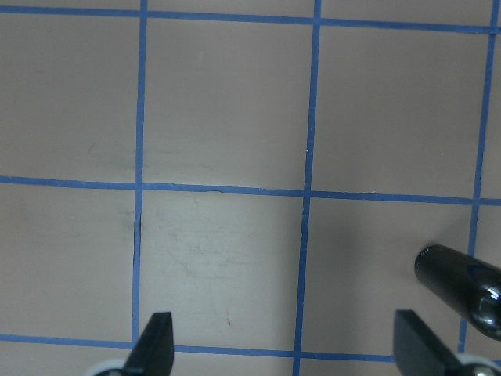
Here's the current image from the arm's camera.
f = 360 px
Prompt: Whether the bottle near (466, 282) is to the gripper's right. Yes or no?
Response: Yes.

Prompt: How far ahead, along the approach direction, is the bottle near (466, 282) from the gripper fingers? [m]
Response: About 0.233 m.

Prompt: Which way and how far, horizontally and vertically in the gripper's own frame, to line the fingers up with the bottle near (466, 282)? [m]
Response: Right by 0.225 m, down by 0.071 m.

